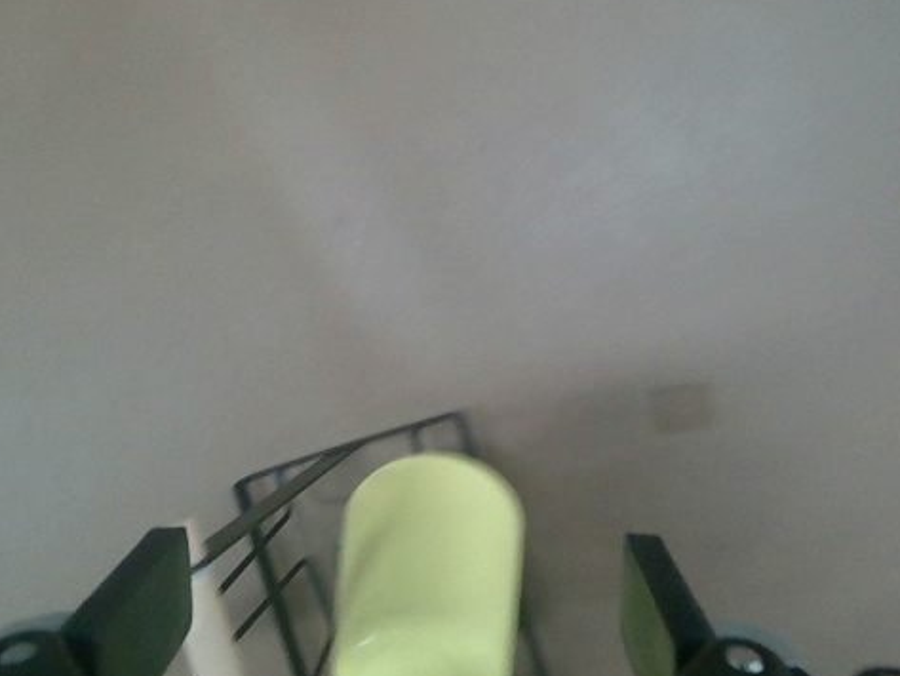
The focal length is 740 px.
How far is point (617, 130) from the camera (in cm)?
37.1
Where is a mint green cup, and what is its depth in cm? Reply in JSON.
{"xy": [432, 524], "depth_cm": 23.2}
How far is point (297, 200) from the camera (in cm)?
39.7
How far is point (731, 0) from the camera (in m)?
0.363
